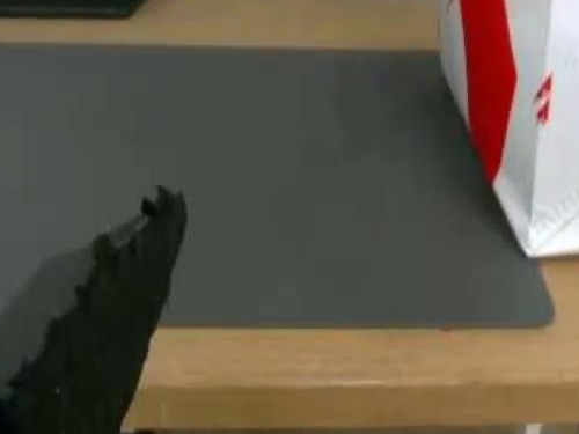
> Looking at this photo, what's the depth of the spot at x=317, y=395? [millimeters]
I'd say 273 millimeters.
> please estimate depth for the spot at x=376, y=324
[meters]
Approximately 0.296 meters.
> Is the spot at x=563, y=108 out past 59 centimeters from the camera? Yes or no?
no
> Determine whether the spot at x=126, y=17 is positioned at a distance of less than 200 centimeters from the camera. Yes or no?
yes
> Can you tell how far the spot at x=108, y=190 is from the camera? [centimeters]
Around 41.0 centimeters.
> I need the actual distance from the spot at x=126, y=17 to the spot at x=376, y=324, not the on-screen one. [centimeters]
I get 51.9 centimeters.
